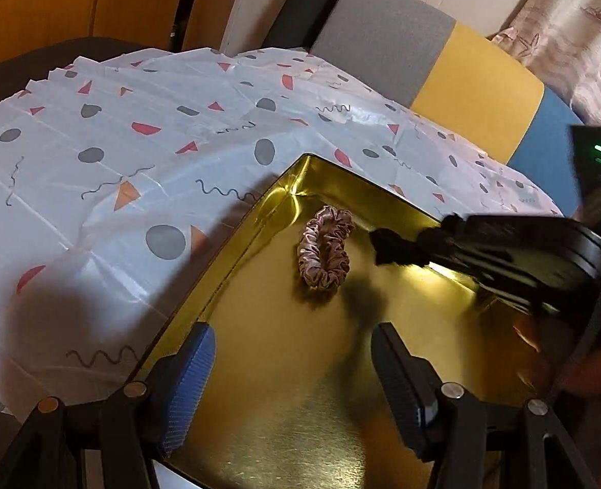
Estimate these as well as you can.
<question>What's the range from the camera to the gold tin near (300, 423) (cm)? Just the number.</question>
<answer>17.1</answer>
<question>How much distance separates the camera from pixel (300, 26) (cm)? Just the number.</question>
<answer>91.9</answer>
<question>Tell me the distance from the camera to pixel (49, 233). I need it in cm. Just the number.</question>
<answer>18.8</answer>
<question>Are the camera and pixel (281, 65) separated by more than 40cm? Answer yes or no.</question>
<answer>yes</answer>
<question>Between the gold tin near (300, 423) and pixel (416, 428), how far is it (cm)? Just the number.</question>
<answer>12.4</answer>
